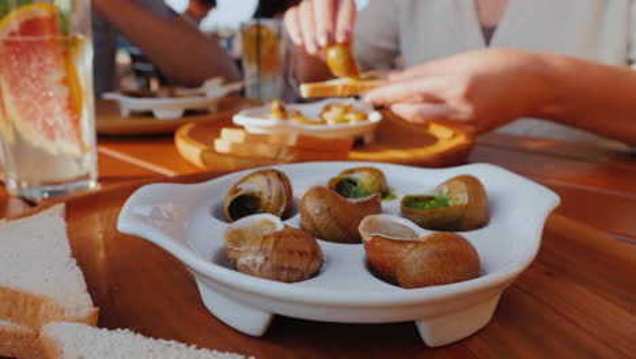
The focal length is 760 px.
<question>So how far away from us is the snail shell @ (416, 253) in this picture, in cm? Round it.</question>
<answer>~31 centimetres</answer>
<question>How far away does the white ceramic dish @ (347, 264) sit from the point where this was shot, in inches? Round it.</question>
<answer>~13 inches</answer>
